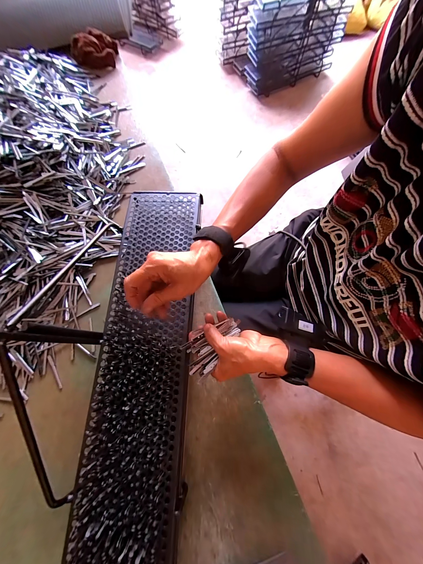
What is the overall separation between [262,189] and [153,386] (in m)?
0.34

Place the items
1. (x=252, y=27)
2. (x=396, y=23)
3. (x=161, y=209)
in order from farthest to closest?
(x=252, y=27) > (x=161, y=209) > (x=396, y=23)

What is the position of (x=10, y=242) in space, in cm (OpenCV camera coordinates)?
(-40.2, -8.0, 42.7)

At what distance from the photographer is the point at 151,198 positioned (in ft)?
1.44

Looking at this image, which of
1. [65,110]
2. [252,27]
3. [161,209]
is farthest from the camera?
[252,27]

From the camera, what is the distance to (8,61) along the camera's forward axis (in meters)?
0.59

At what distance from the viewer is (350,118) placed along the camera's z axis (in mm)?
232

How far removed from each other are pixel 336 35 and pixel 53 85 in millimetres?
1670

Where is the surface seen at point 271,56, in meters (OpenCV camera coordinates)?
(0.350, -1.320, 1.247)

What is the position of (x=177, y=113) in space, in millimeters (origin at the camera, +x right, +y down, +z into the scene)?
(-245, -1213, 1536)

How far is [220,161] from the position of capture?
1.28 m

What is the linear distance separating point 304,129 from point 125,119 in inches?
21.49

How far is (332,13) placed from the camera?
1.18 meters

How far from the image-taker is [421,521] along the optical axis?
74.0 centimetres

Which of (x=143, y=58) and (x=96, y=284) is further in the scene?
(x=143, y=58)

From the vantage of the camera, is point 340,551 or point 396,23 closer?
point 396,23

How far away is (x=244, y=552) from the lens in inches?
12.64

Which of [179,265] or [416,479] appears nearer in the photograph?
[179,265]

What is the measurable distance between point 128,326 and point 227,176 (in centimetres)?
115.9

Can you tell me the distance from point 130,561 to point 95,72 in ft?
3.48

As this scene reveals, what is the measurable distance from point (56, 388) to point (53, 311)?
0.15 m

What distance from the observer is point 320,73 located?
1405 millimetres

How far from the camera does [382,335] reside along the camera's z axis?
0.25 meters
